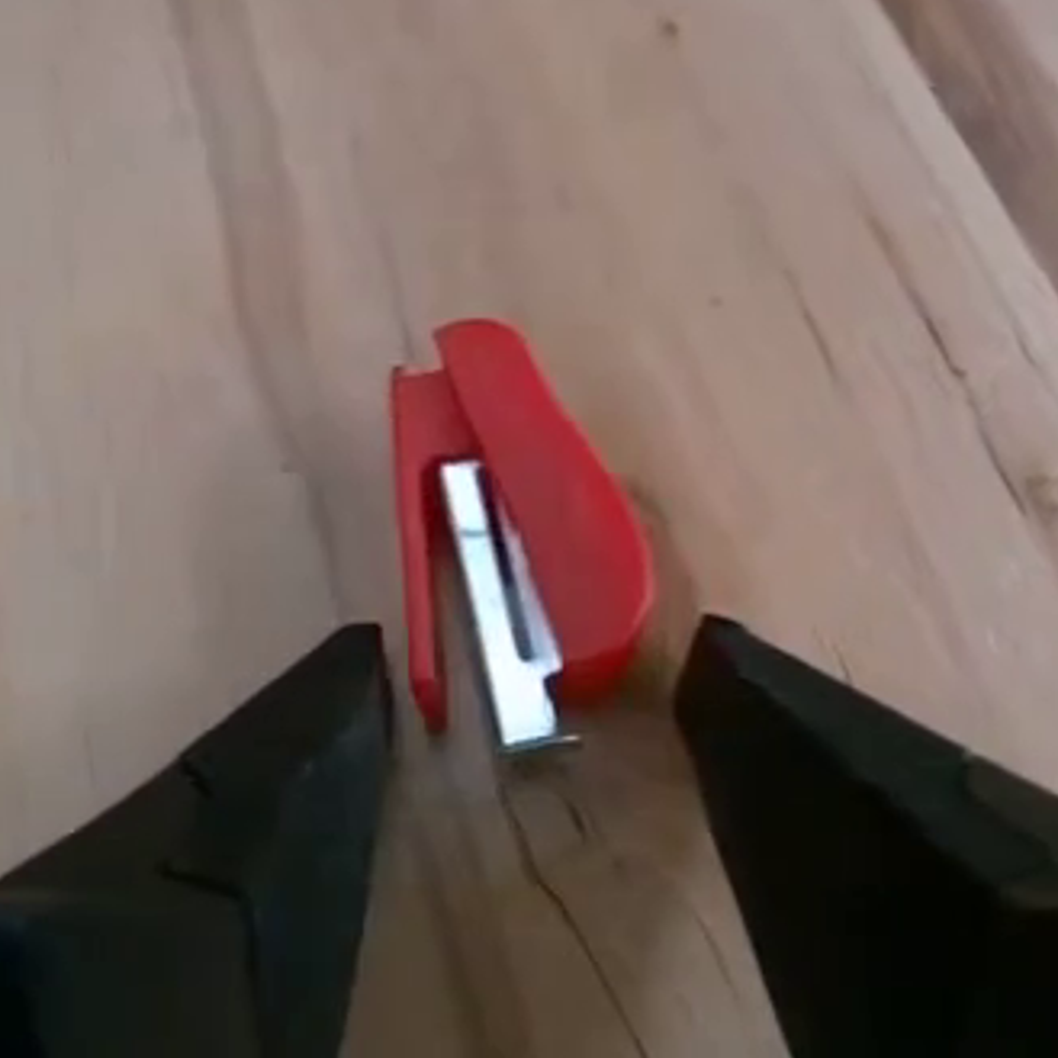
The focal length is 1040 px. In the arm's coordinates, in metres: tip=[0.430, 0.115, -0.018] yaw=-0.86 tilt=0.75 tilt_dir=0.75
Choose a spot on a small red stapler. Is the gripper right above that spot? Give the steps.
Small red stapler: at (525, 551)
Where the gripper would land: (553, 663)
Gap right in the picture: about -0.003 m
Gap up in the picture: about 0.005 m
Picture right, in the arm's axes = (cos(yaw), sin(yaw)) = (cos(-0.86), sin(-0.86)) = (0.652, -0.758)
Picture up, in the arm's axes = (-sin(yaw), cos(yaw)) = (0.758, 0.652)
Move = gap right * picture right + gap up * picture up = -0.003 * (0.652, -0.758) + 0.005 * (0.758, 0.652) = (0.002, 0.006) m
Goal = tip + move = (0.430, 0.115) + (0.002, 0.006) = (0.432, 0.121) m
Distance to move = sqrt(0.002^2 + 0.006^2) = 0.006 m
Lined up (within 0.02 m)? 0.006 < 0.02, so yes
